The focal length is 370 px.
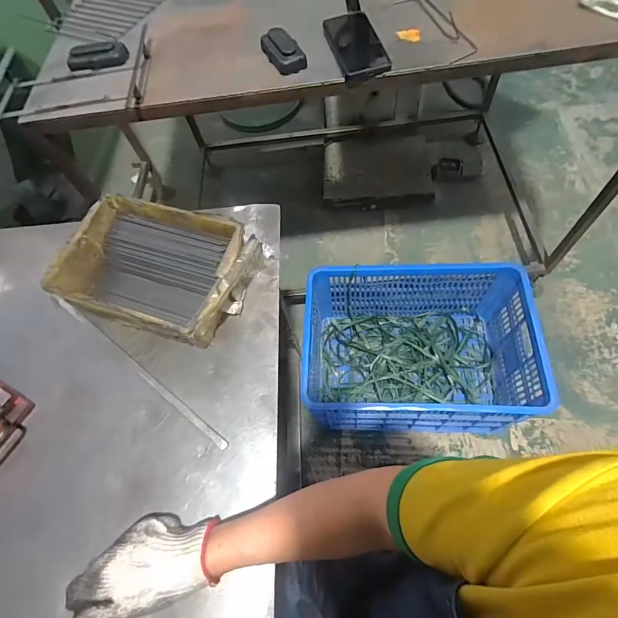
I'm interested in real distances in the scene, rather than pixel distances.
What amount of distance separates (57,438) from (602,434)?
132.9 cm

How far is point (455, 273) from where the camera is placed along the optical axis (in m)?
1.08

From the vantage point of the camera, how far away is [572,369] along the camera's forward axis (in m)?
1.14

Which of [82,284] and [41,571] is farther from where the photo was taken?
[82,284]

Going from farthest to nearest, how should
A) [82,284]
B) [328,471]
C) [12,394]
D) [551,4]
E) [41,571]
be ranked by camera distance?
[328,471] > [551,4] > [82,284] > [12,394] > [41,571]

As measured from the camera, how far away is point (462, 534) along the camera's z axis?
22.1 centimetres

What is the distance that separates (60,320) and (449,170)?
4.661 ft

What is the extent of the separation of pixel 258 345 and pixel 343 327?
742 millimetres

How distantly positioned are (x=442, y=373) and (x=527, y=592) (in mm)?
1017

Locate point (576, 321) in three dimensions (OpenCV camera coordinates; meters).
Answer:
(0.891, 0.041, 1.211)

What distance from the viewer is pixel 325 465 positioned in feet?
3.60

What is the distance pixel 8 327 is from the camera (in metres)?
0.58

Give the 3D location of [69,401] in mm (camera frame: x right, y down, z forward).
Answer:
(-335, 130, 519)

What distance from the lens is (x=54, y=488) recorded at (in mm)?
469

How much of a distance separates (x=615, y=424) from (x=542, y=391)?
40.2 cm

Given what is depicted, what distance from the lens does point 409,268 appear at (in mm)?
1133

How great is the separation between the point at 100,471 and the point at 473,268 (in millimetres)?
992

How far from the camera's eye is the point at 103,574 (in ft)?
1.17

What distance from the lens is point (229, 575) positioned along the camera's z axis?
15.78 inches

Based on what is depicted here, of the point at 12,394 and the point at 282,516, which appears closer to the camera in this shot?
the point at 282,516

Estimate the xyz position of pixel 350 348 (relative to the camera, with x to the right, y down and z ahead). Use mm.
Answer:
(138, 132, 1217)

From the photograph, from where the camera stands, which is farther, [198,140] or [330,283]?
[198,140]

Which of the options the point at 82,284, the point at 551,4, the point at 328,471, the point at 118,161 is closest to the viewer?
the point at 82,284
